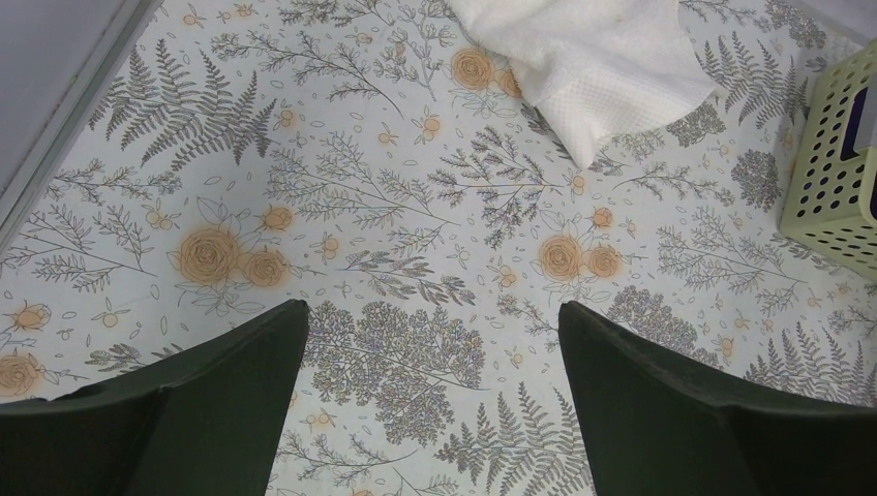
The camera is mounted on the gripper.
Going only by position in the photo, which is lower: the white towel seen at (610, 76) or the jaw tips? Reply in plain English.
The jaw tips are lower in the photo.
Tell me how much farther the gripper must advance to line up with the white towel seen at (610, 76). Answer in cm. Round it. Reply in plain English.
Approximately 24 cm.
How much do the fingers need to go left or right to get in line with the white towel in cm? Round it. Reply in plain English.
About 13 cm to the right.
